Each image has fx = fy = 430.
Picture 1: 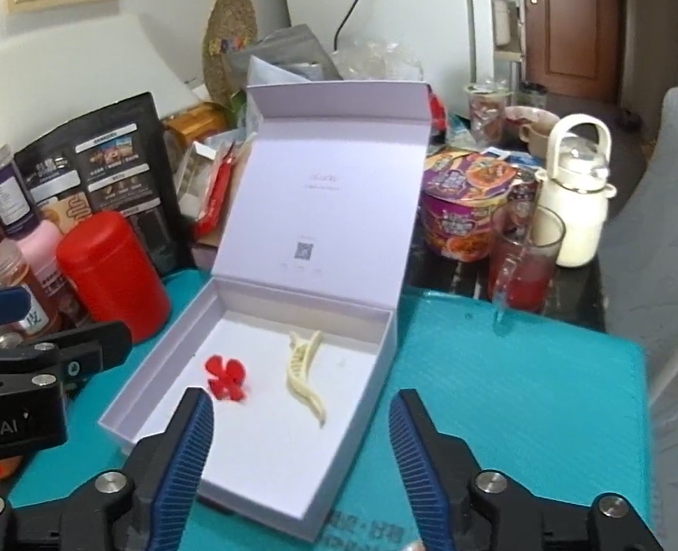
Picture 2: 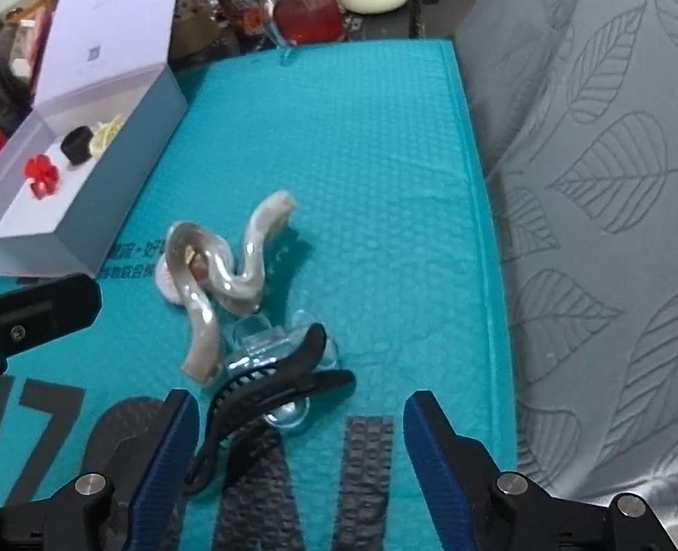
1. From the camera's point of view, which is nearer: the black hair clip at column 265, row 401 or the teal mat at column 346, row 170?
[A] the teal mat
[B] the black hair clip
B
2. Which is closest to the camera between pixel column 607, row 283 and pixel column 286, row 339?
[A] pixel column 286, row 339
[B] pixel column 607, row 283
A
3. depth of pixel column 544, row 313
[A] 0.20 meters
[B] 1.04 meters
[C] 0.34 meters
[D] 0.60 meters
C
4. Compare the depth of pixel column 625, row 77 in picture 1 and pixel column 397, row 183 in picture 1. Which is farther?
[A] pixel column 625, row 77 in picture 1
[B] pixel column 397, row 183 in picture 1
A
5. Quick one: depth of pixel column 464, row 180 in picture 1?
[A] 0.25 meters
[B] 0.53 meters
B
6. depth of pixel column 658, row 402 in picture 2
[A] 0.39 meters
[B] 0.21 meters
B
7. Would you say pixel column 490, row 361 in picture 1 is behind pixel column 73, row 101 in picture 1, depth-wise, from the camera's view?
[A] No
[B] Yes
A
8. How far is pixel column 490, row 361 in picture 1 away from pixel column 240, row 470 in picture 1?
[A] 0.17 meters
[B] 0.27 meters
B
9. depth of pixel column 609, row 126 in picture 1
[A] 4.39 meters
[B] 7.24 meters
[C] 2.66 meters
C
